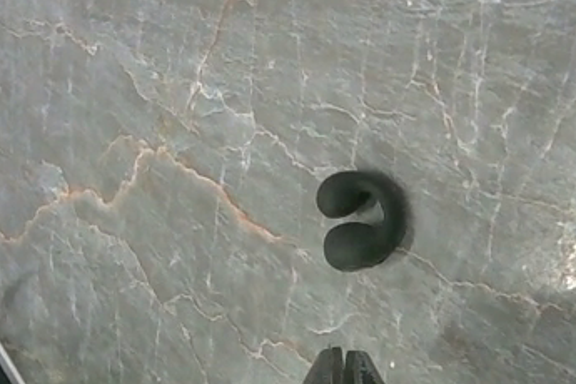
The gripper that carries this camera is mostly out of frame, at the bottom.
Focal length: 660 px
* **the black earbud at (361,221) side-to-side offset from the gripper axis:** right 0.4 cm
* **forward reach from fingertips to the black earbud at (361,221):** 4.8 cm
